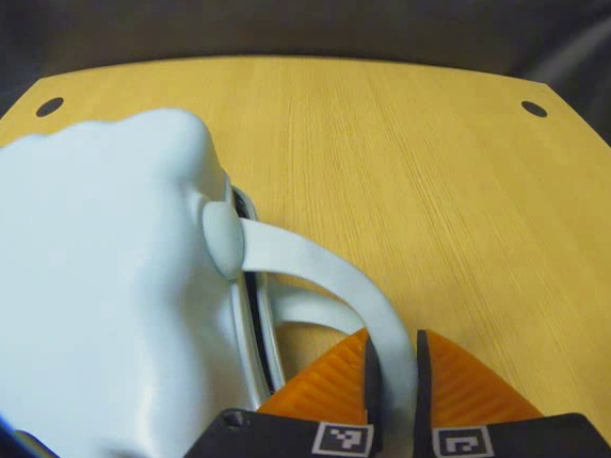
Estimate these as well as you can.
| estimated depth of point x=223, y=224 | 0.15 m |
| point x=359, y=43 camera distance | 0.47 m |
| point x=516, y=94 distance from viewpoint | 0.48 m |
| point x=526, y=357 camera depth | 0.21 m |
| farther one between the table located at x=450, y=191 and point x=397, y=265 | The table located at x=450, y=191 |
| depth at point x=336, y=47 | 0.48 m |
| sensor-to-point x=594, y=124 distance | 0.53 m |
